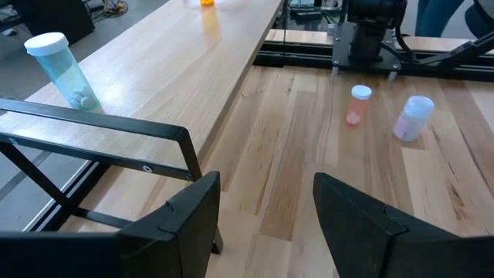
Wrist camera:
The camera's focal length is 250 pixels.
> If a robot mixed up left and right and fetched what it thought was the left one of the white cap near column 47, row 43 and the orange bottle near column 360, row 91 in this image, which would it bring, the orange bottle near column 360, row 91 or the white cap near column 47, row 43?
Options: the white cap | the orange bottle
the orange bottle
> Once the image is turned upside down by a half-turn rotation, is the orange bottle near column 360, row 91 on the left or right of the white cap near column 47, row 43?
Options: left | right
left
